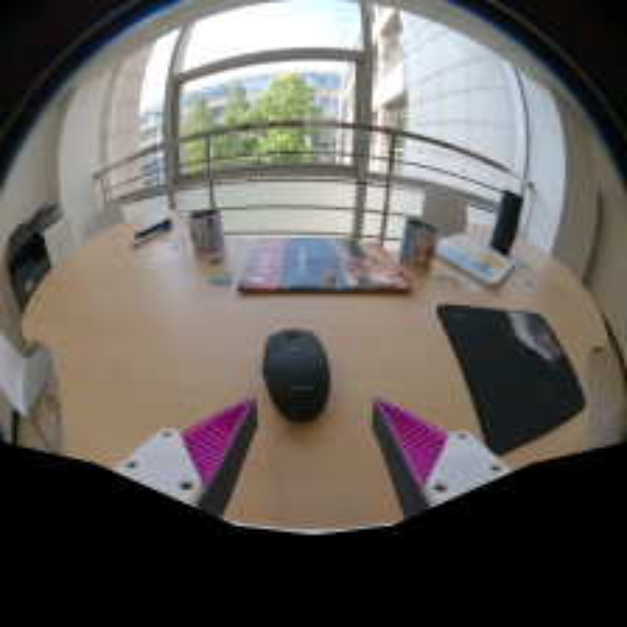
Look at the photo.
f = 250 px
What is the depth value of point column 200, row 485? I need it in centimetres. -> 6.3cm
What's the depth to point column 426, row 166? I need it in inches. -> 54.8in
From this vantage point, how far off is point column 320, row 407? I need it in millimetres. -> 205mm
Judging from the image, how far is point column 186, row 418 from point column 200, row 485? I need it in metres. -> 0.168m
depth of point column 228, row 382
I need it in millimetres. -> 241mm
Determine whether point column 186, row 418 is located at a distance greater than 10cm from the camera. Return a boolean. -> true
